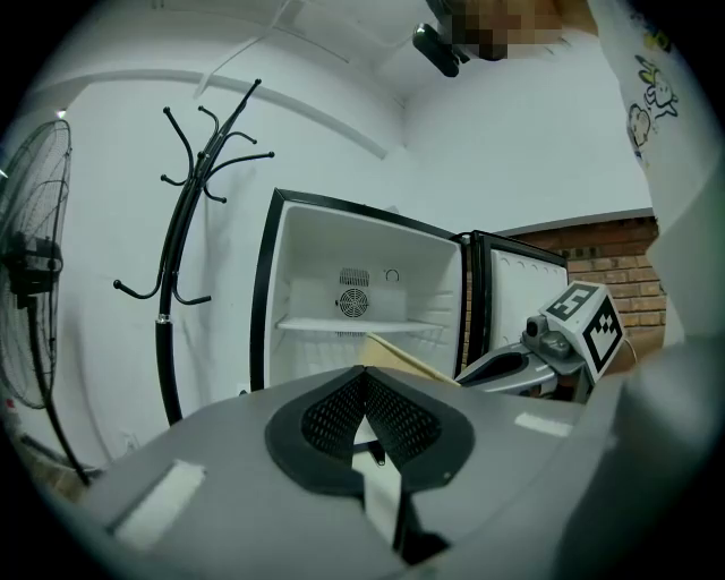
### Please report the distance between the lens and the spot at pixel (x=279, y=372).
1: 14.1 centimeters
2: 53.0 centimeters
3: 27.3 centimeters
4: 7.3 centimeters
3

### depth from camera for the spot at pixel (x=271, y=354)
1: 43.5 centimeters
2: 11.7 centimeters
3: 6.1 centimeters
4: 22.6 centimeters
4

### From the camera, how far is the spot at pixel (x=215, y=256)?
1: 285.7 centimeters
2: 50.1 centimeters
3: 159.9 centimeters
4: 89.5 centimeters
2

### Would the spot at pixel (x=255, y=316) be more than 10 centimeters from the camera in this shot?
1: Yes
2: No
1

